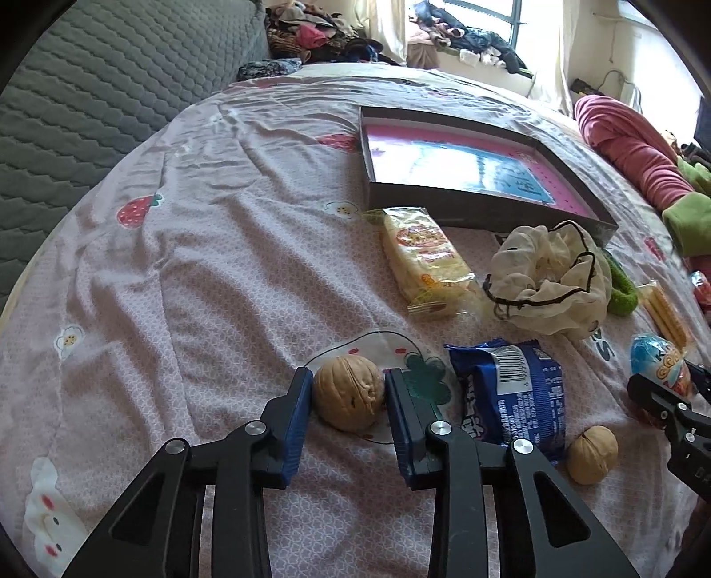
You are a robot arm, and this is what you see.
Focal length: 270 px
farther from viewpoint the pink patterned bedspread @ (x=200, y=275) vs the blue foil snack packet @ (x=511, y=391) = the pink patterned bedspread
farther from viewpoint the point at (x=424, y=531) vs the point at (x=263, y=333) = the point at (x=263, y=333)
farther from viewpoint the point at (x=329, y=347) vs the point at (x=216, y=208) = the point at (x=216, y=208)
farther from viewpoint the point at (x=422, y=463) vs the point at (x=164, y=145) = the point at (x=164, y=145)
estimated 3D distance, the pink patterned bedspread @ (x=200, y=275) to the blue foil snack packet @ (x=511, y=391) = 187 mm
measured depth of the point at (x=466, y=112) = 408 mm
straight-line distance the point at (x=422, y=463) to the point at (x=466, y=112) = 581 mm
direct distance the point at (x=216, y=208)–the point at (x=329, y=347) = 166 mm
